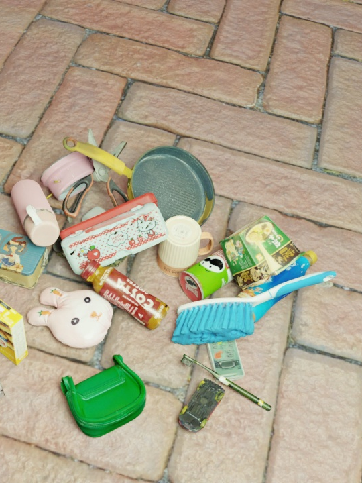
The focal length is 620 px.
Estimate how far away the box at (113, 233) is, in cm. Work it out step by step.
Edges: (65, 257), (161, 214)
Actual span across the line of sight ≈ 20.6 cm
Span in pixels = √((161 - 65)² + (257 - 214)²) = 105 px
Depth = focal length × actual span / span in pixels = 620 × 20.6 / 105 = 121.6 cm
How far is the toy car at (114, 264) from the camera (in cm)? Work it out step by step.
Edges: (52, 245), (122, 263)
Actual span across the line of sight ≈ 14.7 cm
Span in pixels = √((122 - 52)² + (263 - 245)²) = 72 px
Depth = focal length × actual span / span in pixels = 620 × 14.7 / 72 = 126.6 cm
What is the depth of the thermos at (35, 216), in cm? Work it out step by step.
Edges: (21, 180), (50, 245)
Actual span across the line of sight ≈ 14.2 cm
Span in pixels = √((50 - 21)² + (245 - 180)²) = 71 px
Depth = focal length × actual span / span in pixels = 620 × 14.2 / 71 = 124.0 cm
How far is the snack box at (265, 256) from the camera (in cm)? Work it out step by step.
Edges: (231, 273), (289, 237)
Actual span across the line of sight ≈ 13.1 cm
Span in pixels = √((289 - 231)² + (273 - 237)²) = 68 px
Depth = focal length × actual span / span in pixels = 620 × 13.1 / 68 = 119.4 cm
